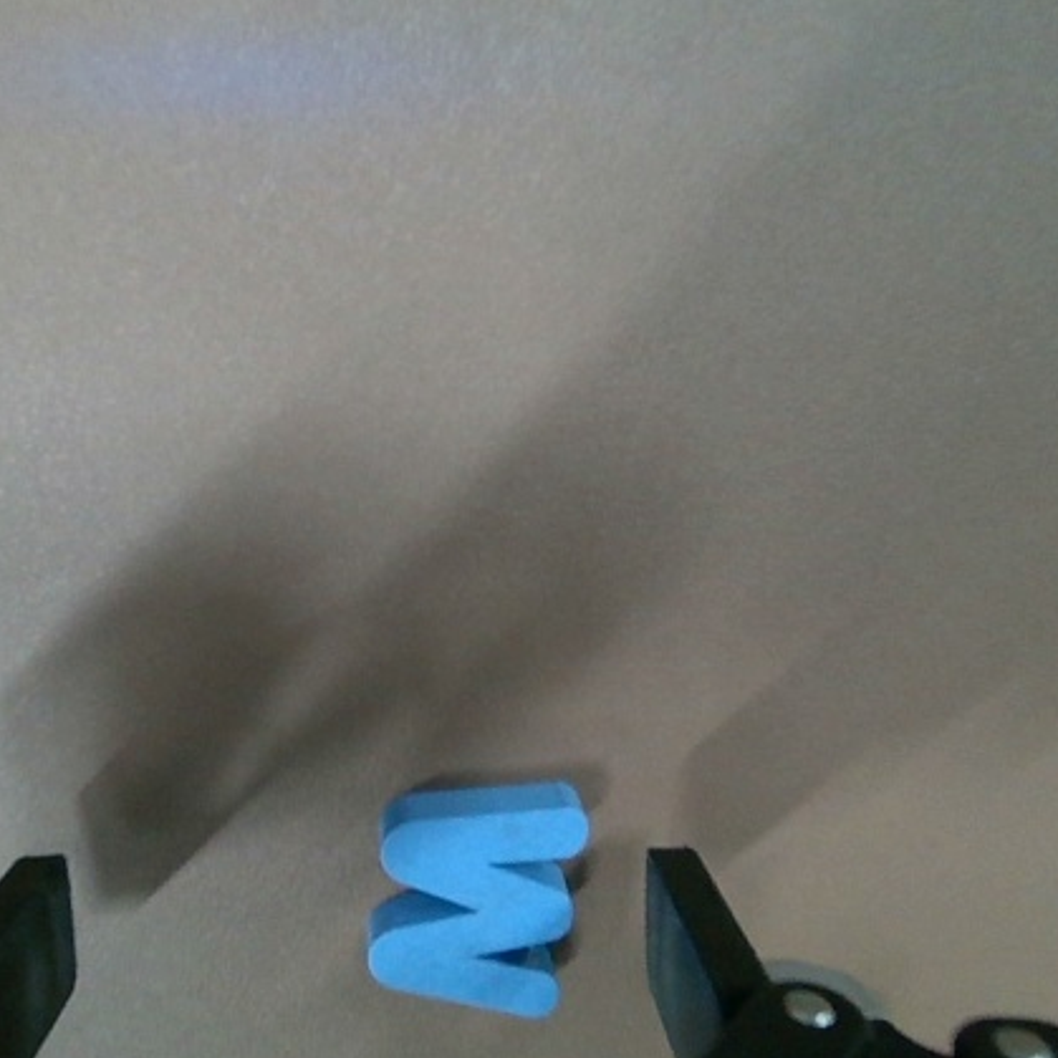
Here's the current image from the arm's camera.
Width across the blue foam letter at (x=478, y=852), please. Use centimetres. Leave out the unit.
3
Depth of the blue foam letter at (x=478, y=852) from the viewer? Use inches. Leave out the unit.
6
